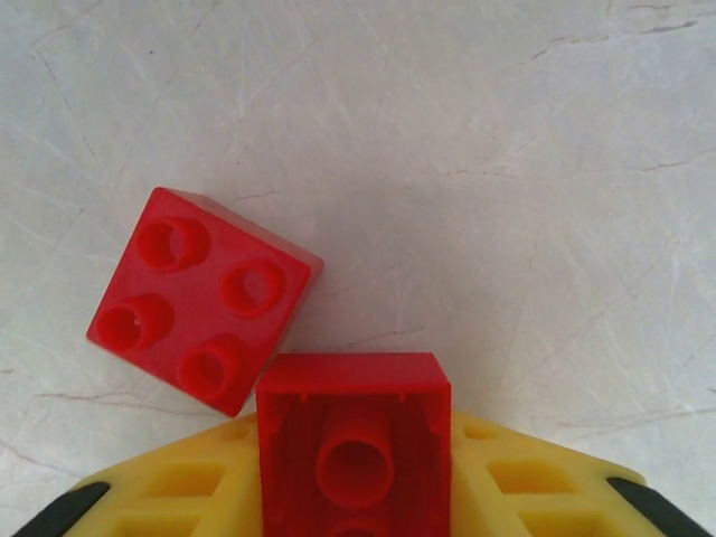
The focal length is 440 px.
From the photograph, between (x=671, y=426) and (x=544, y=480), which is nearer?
(x=544, y=480)

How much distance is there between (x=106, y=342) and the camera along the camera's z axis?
77 millimetres

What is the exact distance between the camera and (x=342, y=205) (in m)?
0.094

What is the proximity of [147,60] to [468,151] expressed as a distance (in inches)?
2.80

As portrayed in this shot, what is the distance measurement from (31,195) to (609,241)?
126 mm

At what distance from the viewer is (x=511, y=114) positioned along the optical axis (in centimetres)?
9.0

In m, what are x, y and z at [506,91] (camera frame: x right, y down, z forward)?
(0.032, -0.037, 0.090)

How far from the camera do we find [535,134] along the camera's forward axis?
0.090 m

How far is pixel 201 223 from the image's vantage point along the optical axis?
0.077m

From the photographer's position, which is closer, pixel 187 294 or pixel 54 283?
pixel 187 294

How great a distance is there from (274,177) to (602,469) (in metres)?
0.079

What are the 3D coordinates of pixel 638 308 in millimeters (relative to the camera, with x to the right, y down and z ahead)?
(61, 8, 92)

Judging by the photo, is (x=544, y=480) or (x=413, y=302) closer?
(x=544, y=480)

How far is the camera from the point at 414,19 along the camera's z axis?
90 millimetres

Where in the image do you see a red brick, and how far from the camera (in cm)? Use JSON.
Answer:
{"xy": [354, 408], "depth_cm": 8.0}

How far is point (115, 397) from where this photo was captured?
0.328 ft

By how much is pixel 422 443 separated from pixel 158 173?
0.253 ft

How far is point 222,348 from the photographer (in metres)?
0.076
